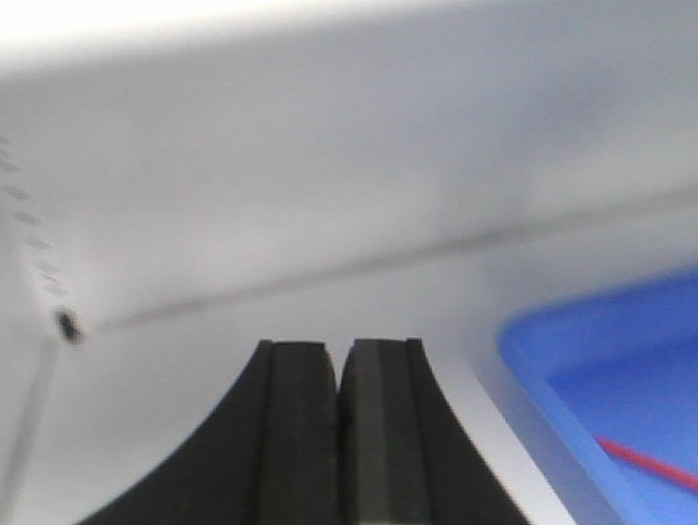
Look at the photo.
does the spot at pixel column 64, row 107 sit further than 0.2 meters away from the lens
yes

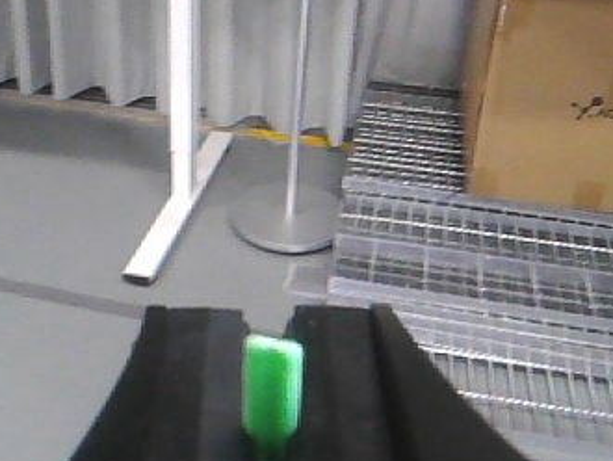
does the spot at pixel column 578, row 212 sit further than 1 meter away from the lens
yes

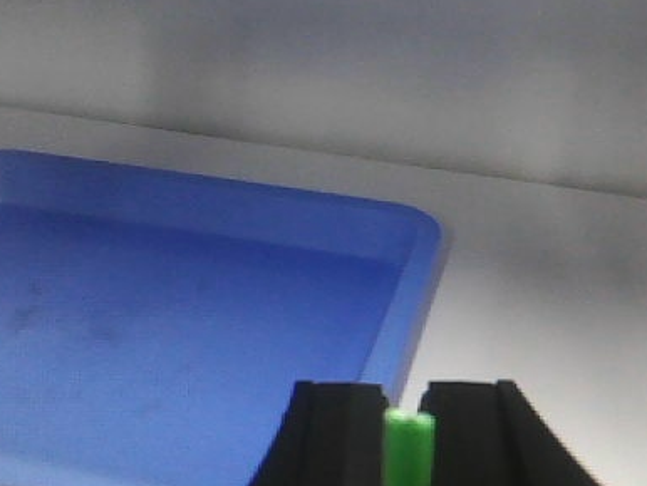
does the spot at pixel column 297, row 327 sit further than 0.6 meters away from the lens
no

